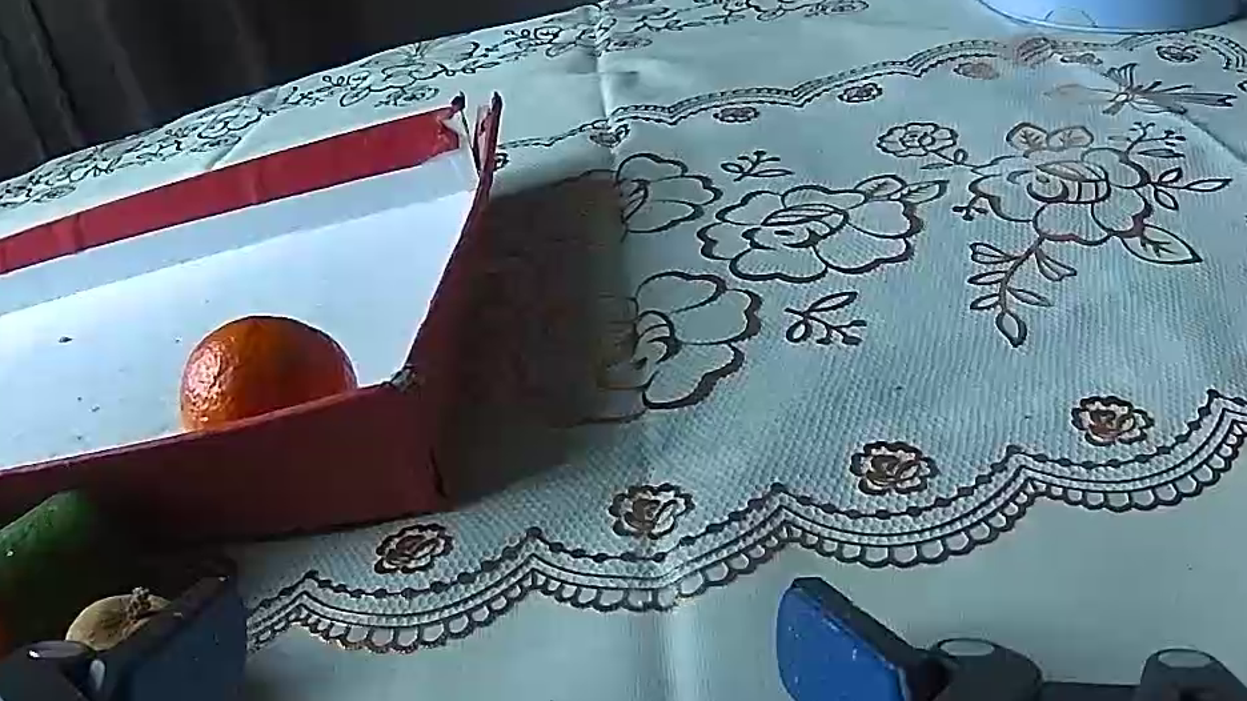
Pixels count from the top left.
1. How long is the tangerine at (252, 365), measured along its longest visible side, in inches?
1.5 in.
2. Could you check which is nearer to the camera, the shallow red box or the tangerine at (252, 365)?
The tangerine.
